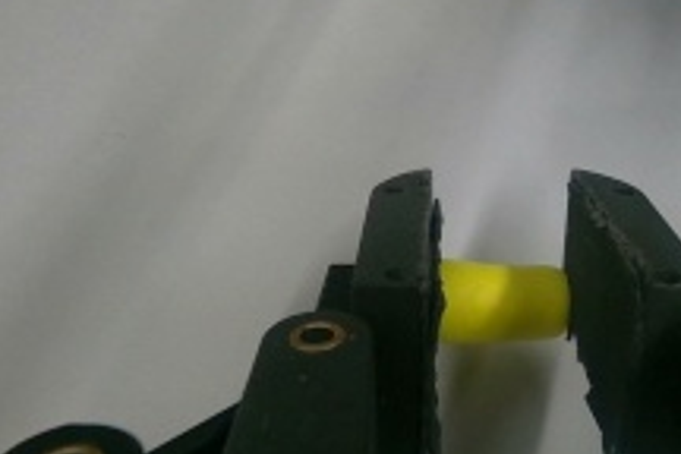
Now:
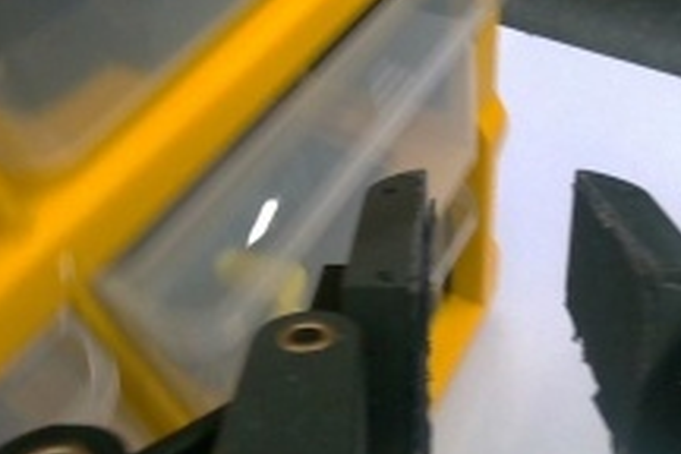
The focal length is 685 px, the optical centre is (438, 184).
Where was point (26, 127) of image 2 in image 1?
out of view
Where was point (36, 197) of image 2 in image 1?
out of view
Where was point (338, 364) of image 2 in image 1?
on the gripper
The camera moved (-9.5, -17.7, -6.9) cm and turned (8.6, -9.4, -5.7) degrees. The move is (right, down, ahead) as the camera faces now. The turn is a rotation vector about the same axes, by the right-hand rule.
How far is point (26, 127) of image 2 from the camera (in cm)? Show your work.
In image 1: out of view, so can't triangulate
Estimated depth ≈ 8.2 cm
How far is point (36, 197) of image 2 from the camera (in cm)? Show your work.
In image 1: out of view, so can't triangulate
Estimated depth ≈ 8.6 cm
